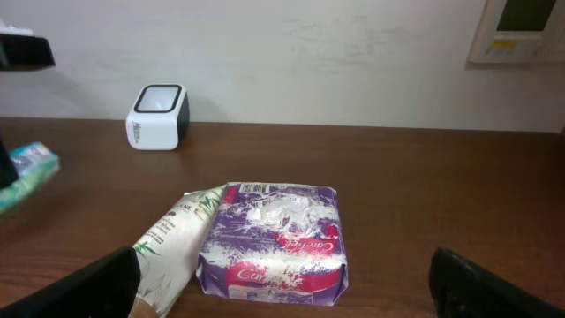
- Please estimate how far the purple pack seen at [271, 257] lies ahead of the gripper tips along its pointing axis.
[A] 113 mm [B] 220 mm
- A
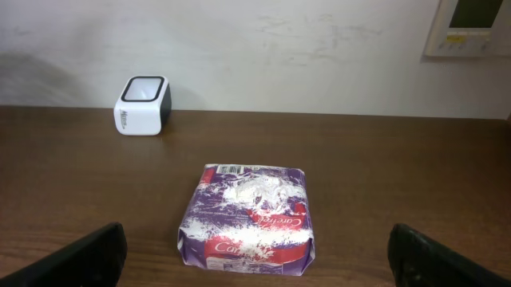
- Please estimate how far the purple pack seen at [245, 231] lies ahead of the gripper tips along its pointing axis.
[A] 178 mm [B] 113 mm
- B
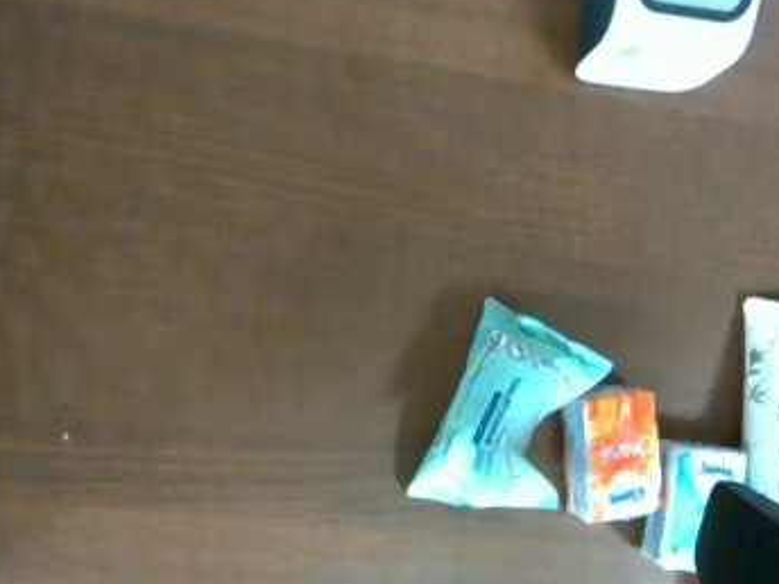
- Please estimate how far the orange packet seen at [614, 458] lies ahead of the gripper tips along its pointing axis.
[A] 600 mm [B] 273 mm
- B
